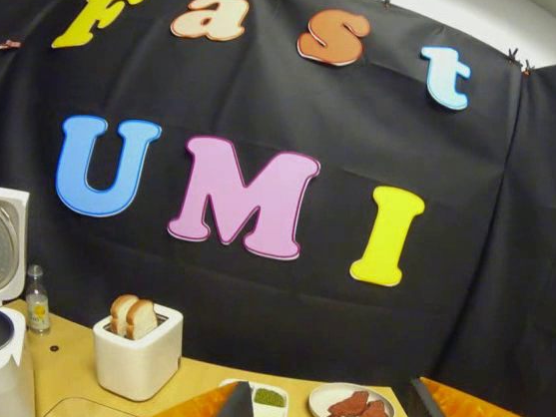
Q1. Estimate depth: the spot at pixel [273, 217]. Use a full sentence.
A1. The scene depth at the spot at pixel [273, 217] is 32.8in.

Q2. Estimate the camera's range to the spot at pixel [238, 219]. Use a full sentence.
A2. From the lens, the spot at pixel [238, 219] is about 32.6in away.

Q3. Find the depth of the spot at pixel [263, 5]. Use a full sentence.
A3. The spot at pixel [263, 5] appears at a camera distance of 33.9in.

Q4. distance the spot at pixel [129, 42] and the spot at pixel [67, 184]
Use a full sentence.
A4. The real-world distance between the spot at pixel [129, 42] and the spot at pixel [67, 184] is approximately 21.2in.

